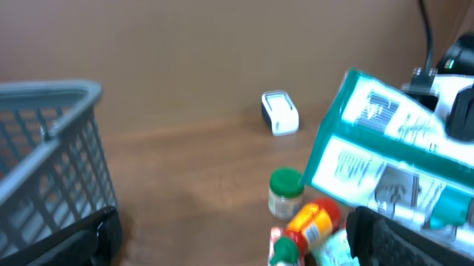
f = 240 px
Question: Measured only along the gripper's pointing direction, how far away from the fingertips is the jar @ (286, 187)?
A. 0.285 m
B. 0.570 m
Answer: A

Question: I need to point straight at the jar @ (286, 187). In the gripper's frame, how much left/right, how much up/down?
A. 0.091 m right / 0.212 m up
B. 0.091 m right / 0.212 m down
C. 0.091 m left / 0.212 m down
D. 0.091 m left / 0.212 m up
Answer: B

